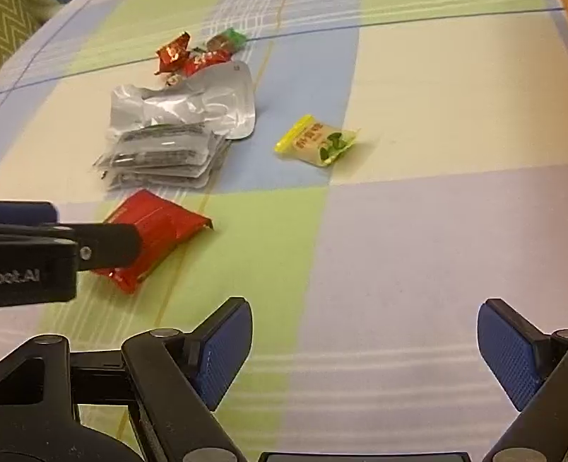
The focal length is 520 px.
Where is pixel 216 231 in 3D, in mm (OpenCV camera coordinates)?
(-36, 1, 279)

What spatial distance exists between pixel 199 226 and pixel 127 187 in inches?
3.21

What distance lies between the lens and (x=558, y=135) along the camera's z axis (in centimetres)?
25.5

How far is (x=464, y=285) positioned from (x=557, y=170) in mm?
84

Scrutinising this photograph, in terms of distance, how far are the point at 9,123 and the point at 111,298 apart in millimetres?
283

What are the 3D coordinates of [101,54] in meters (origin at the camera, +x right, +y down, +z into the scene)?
(-0.186, -0.169, 0.486)

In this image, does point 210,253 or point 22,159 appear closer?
point 210,253

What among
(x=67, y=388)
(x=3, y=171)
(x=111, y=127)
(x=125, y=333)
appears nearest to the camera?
(x=67, y=388)

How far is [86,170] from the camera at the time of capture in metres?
0.356

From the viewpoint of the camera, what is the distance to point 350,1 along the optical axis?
416 millimetres

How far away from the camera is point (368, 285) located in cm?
23.1

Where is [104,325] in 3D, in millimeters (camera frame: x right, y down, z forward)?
(-92, 49, 257)

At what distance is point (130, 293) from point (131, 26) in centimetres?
35.6

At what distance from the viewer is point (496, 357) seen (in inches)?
4.52

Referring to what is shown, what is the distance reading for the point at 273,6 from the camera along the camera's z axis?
438 millimetres

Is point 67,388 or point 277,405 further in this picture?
point 277,405

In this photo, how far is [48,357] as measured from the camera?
3.38 inches

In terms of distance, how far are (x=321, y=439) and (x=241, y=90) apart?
22.7cm

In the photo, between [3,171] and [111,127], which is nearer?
[111,127]

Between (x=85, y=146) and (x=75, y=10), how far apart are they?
0.345 metres

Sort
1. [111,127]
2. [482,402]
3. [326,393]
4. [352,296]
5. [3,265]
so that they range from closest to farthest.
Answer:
[3,265] < [482,402] < [326,393] < [352,296] < [111,127]

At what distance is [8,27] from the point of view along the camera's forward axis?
3.652 ft

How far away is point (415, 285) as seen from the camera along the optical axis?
223 mm
